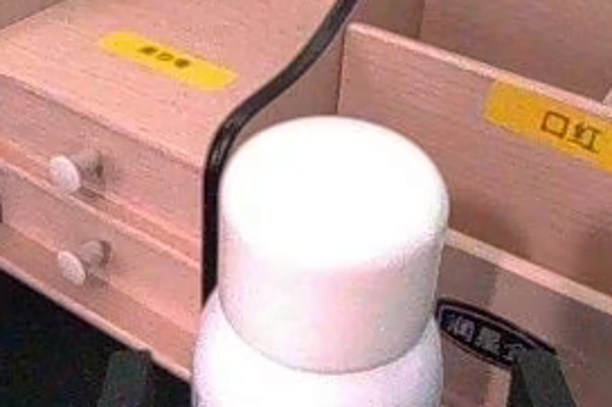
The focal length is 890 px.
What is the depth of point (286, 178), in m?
0.134
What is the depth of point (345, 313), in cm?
12.7
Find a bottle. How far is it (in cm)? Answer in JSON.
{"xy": [320, 354], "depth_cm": 13.2}
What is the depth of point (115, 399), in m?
0.149
